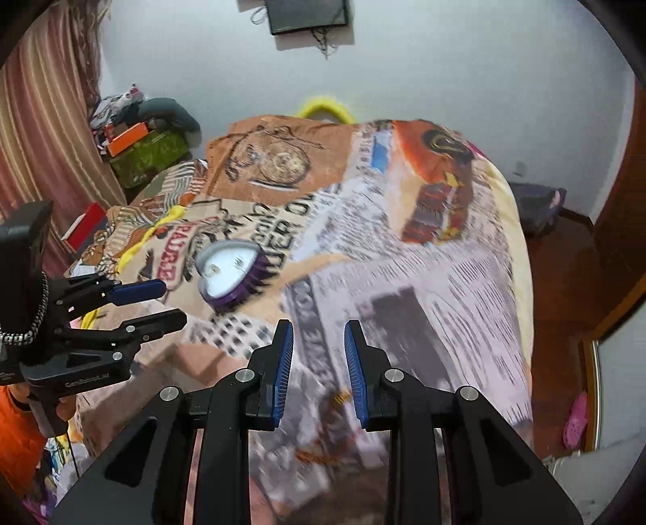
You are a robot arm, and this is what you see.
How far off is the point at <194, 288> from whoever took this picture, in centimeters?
34.1 cm.
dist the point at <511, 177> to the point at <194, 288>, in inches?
68.1 in.
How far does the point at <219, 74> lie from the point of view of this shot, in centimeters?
110.6 cm.
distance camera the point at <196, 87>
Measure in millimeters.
1184 mm.
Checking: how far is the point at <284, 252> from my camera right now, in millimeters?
349 mm.
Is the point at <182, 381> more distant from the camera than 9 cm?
Yes.
